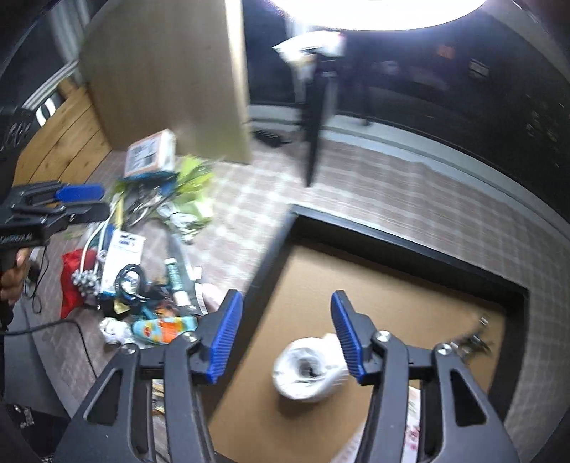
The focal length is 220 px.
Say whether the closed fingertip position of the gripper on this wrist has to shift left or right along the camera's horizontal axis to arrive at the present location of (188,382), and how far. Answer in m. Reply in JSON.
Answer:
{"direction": "left", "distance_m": 0.031}

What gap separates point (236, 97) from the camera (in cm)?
25.9

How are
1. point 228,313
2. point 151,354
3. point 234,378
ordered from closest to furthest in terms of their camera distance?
point 151,354 < point 228,313 < point 234,378

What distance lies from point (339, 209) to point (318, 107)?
0.450ft

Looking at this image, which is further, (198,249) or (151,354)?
(198,249)

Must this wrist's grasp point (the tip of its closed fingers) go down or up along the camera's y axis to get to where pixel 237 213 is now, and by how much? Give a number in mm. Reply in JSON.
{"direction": "up", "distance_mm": 71}

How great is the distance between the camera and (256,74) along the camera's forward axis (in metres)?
0.345

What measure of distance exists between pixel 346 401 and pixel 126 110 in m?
0.664

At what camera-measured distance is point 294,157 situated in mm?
345

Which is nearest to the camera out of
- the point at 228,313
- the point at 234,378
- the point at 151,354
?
the point at 151,354

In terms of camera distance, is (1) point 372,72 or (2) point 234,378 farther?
(1) point 372,72

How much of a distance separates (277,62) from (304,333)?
432mm

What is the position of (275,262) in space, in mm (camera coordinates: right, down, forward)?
(-9, 24, 221)

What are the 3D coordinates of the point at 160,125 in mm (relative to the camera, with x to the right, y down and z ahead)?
(-254, -230, 352)

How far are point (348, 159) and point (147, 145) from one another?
0.370 m

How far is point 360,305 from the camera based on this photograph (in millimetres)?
219

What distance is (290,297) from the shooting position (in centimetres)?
23.5

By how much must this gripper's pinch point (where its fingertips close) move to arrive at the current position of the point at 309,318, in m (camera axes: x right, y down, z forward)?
(0.025, 0.048, 0.091)

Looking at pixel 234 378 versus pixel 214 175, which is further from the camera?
pixel 214 175

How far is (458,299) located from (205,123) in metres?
0.449

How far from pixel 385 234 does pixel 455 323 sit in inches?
5.77

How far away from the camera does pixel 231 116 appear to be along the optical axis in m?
0.287

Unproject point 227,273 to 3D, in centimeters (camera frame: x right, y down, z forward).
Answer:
(-7.1, 4.3, 26.0)

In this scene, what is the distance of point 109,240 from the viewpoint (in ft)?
0.900

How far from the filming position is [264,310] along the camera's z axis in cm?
22.2

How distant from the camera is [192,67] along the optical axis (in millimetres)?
235

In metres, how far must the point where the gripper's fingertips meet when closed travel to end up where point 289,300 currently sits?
0.109
